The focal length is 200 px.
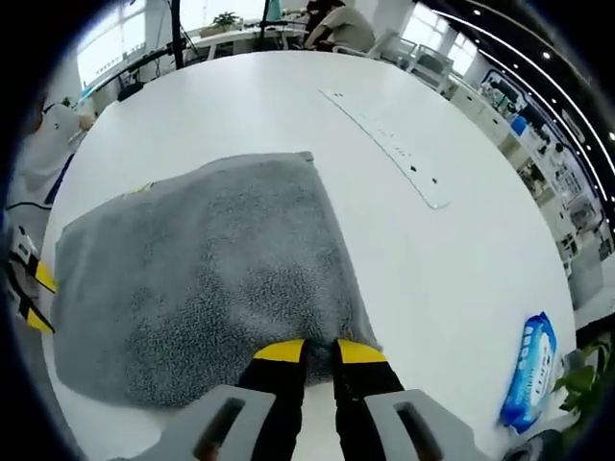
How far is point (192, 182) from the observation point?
5.34 inches

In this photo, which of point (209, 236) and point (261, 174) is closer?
point (209, 236)

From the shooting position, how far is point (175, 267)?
108 mm

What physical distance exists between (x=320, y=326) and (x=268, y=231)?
6.4 cm

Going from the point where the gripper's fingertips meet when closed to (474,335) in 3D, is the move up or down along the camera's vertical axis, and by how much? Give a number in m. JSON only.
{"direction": "down", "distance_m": 0.034}

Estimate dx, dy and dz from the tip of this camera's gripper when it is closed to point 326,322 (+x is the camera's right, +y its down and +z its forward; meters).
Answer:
(-0.005, -0.014, -0.023)

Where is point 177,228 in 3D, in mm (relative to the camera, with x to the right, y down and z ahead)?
(-98, -12, 119)

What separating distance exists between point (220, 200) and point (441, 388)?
9.23 inches

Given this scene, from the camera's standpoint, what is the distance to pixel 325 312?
10.6 cm

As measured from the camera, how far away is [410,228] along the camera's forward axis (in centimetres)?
17.9

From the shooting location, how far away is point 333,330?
4.07 inches

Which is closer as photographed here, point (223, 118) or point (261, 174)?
point (261, 174)

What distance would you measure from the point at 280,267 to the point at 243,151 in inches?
5.71

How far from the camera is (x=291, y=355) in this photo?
82mm

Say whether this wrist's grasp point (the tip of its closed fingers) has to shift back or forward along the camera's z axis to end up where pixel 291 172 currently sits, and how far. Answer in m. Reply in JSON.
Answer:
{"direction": "forward", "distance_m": 0.022}

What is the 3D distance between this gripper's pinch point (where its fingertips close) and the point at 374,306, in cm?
3.6

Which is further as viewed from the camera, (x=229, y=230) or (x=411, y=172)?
(x=411, y=172)

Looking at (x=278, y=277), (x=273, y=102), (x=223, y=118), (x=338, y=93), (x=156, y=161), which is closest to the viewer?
(x=278, y=277)

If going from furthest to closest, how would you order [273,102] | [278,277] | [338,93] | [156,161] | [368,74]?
[368,74] > [338,93] > [273,102] > [156,161] > [278,277]

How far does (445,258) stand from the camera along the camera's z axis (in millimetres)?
172

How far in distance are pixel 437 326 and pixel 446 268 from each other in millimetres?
58

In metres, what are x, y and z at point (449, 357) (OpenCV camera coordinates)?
(0.118, 0.099, 0.130)

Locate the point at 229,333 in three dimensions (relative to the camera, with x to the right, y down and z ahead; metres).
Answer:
(-0.048, 0.049, 0.098)

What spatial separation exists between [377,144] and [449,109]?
526 millimetres

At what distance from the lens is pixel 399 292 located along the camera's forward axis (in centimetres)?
14.9

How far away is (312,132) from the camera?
219mm

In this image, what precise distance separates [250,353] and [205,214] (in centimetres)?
9.5
